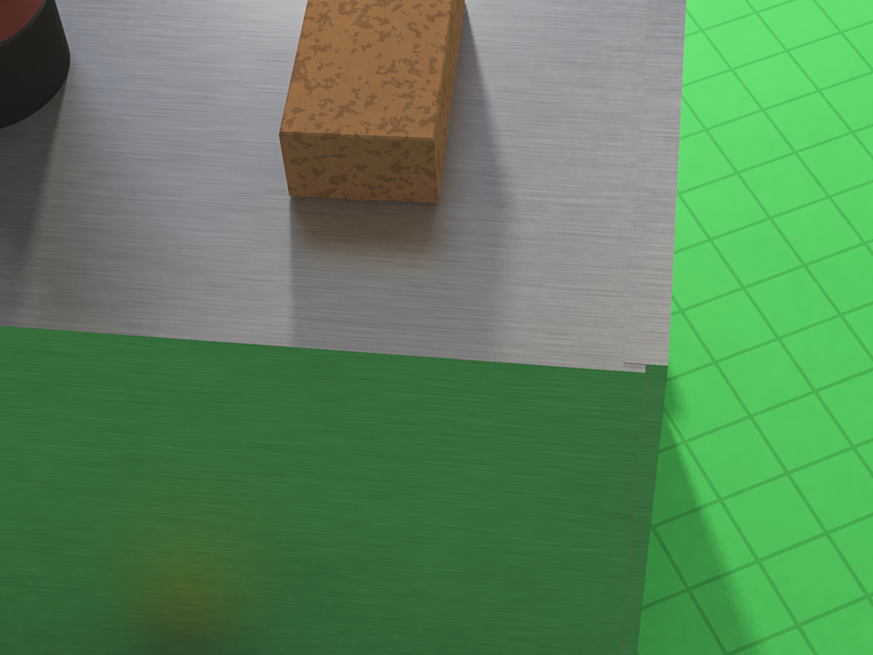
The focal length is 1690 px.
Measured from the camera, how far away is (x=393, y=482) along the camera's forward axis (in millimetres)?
685

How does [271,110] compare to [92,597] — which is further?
[92,597]

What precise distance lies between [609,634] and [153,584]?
0.693 feet

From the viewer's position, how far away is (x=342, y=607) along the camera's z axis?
0.78 metres

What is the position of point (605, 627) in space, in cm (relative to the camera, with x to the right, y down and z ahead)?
(7.6, 13.5, 76.1)

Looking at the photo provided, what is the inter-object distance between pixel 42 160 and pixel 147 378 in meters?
0.10

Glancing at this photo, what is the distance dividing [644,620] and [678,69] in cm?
35.0

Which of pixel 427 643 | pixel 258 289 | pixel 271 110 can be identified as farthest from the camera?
pixel 427 643

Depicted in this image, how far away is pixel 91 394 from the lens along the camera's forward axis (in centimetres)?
66.0

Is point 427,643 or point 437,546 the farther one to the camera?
point 427,643

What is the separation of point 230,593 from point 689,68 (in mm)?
571

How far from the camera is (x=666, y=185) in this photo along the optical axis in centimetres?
65.7

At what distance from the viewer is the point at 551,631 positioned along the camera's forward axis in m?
0.77

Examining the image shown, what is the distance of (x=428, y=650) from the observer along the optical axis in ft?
2.63

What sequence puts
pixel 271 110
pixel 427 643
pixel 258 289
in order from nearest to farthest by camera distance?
pixel 258 289 < pixel 271 110 < pixel 427 643

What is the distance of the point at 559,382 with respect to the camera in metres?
0.62

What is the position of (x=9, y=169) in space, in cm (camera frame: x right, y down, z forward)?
(-17.1, -6.3, 67.9)

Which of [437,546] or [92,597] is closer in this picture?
[437,546]

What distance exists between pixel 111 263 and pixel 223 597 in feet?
0.67

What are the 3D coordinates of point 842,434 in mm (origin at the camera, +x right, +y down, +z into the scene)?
(238, 62, 990)

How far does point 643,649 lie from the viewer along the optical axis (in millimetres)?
912

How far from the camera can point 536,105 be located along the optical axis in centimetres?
68.8

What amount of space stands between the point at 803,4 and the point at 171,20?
0.62 meters
